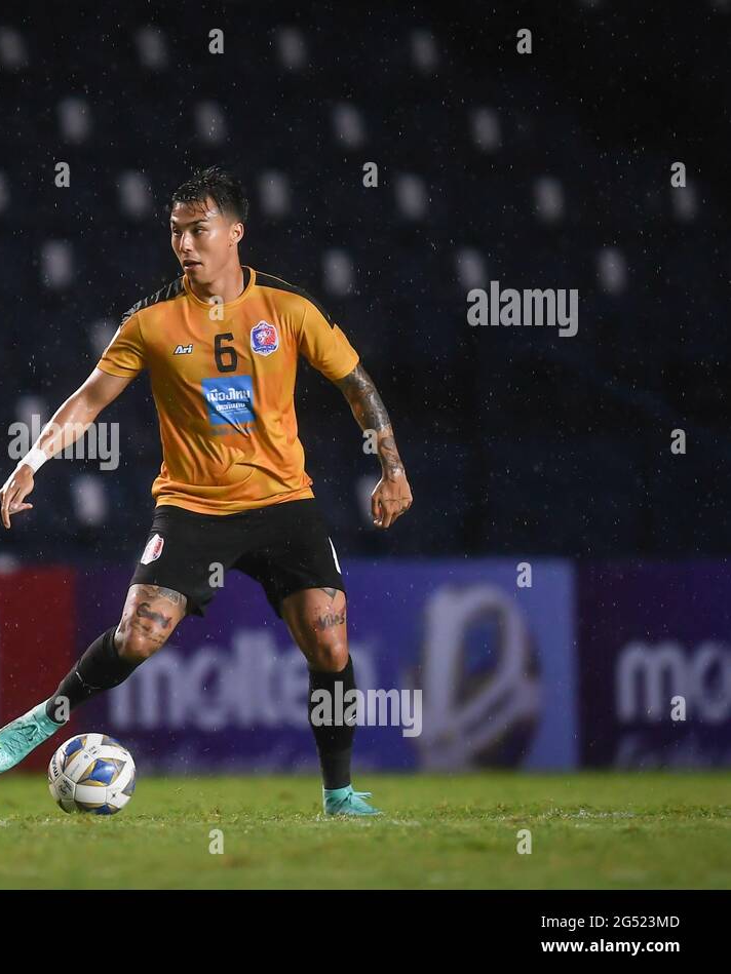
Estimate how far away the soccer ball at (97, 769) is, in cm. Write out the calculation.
Edges: (47, 773), (136, 773)
Actual size ≈ 29.7 cm
Size in the image = 136 - 47 = 89 px
Focal length ≈ 3550 px
Distance = focal length * actual size / size in the image = 3550 * 29.7 / 89 = 1184.7 cm
